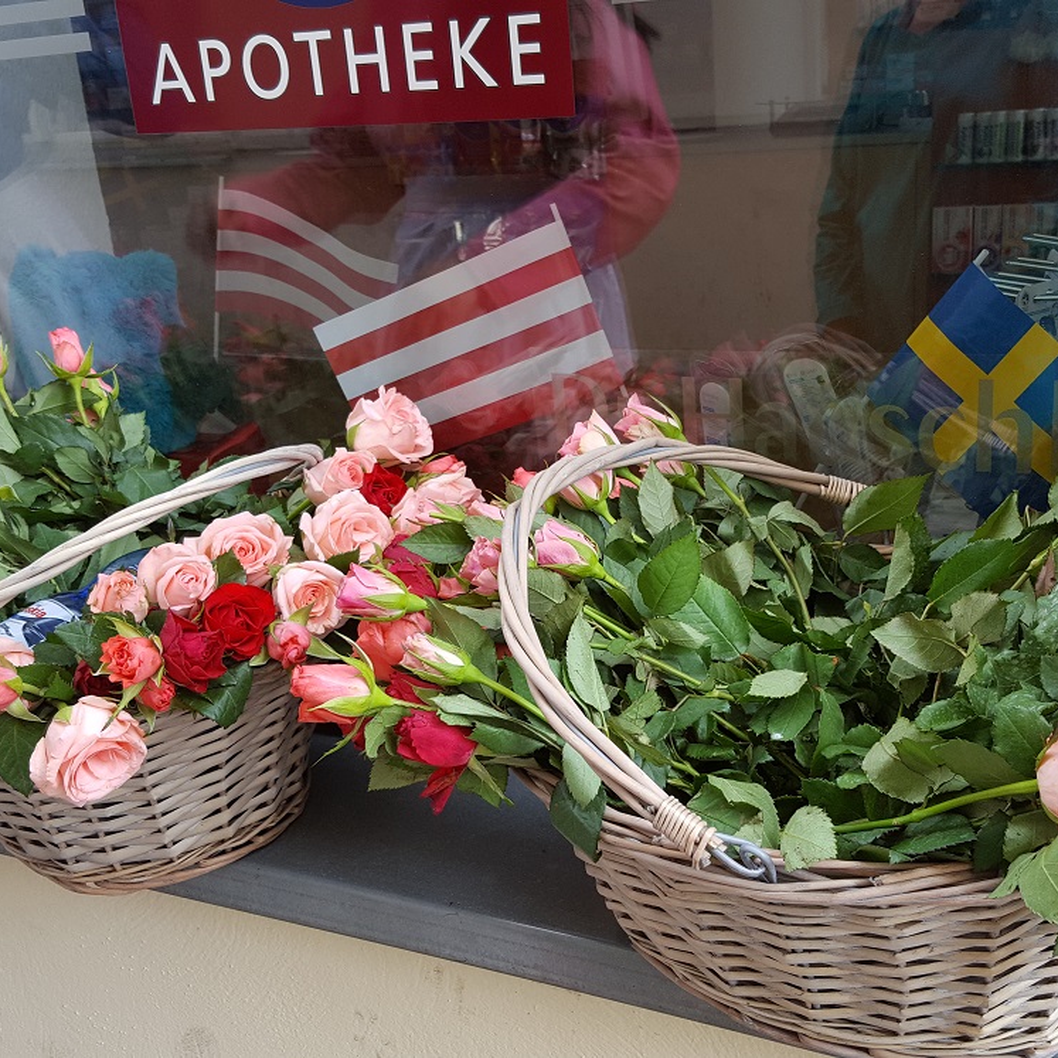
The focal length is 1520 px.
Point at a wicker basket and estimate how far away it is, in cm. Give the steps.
Location: (815, 915)
Endpoints: (499, 582), (1028, 1057)
Size in the image = sqrt((1028 - 499)**2 + (1057 - 582)**2) = 711 px
Real size ~ 36.0 cm
Distance = focal length * real size / size in the image = 1520 * 36.0 / 711 = 77.0 cm
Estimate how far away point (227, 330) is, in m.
1.362
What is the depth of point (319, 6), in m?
1.172
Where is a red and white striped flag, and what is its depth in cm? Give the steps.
Location: (483, 342)
Endpoints: (329, 360), (601, 322)
Size in the image = sqrt((601 - 329)**2 + (360 - 322)**2) = 275 px
Real size ~ 22.5 cm
Distance = focal length * real size / size in the image = 1520 * 22.5 / 275 = 124.4 cm
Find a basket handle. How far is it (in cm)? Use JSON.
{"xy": [75, 554], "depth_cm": 95.0}
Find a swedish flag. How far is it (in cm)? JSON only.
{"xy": [993, 395], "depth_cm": 106.5}
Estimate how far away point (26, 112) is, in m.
1.387
